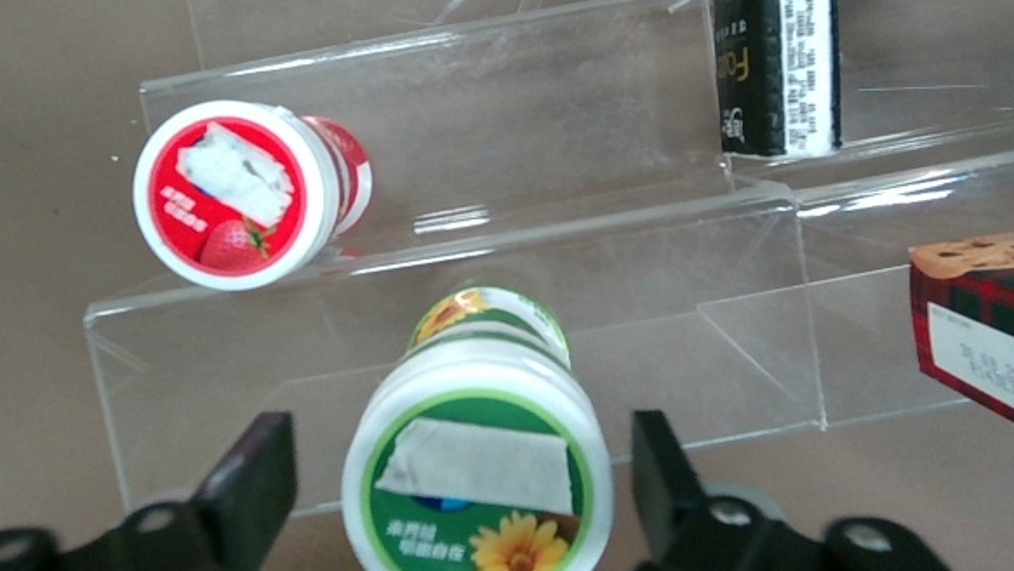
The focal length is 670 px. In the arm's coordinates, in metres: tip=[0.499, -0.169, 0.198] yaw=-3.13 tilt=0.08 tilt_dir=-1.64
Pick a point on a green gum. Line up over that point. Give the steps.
Green gum: at (473, 467)
Where the gripper would land: (465, 428)
Error right in the image ≈ 0.004 m
Error up in the image ≈ 0.003 m
Image right, in the arm's axes = (cos(yaw), sin(yaw)) = (cos(-3.13), sin(-3.13)) = (-1.000, -0.012)
Image up, in the arm's axes = (-sin(yaw), cos(yaw)) = (0.012, -1.000)
Move = error right * image right + error up * image up = 0.004 * (-1.000, -0.012) + 0.003 * (0.012, -1.000) = (-0.004, -0.003) m
New position = tip + move = (0.499, -0.169) + (-0.004, -0.003) = (0.495, -0.172) m
Length of the move = sqrt((-0.004)^2 + (-0.003)^2) = 0.005 m
Already lined up (within 0.02 m)? 0.005 < 0.02, so yes
